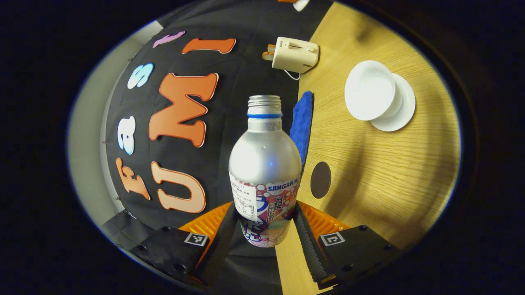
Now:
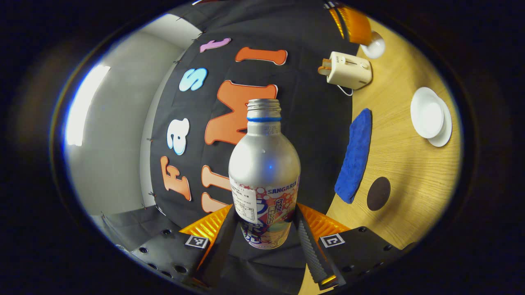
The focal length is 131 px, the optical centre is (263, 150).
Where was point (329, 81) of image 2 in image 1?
[273, 66]
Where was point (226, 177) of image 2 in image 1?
[174, 171]
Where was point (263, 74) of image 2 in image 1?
[206, 63]
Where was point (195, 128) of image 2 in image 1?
[140, 125]
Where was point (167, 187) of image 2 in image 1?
[127, 189]
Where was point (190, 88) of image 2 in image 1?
[136, 85]
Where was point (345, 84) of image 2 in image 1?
[291, 68]
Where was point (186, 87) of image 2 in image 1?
[133, 84]
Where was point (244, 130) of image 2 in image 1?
[185, 122]
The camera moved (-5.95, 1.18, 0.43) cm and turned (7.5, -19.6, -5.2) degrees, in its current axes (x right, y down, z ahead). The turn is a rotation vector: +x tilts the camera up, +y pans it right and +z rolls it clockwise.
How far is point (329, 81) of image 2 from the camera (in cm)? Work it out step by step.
Same point in image 1: (273, 66)
Lens distortion: too large to triangulate
Estimated depth ≈ 38.1 cm
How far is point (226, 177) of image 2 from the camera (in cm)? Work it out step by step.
Same point in image 1: (174, 171)
Lens distortion: too large to triangulate
Estimated depth ≈ 57.4 cm
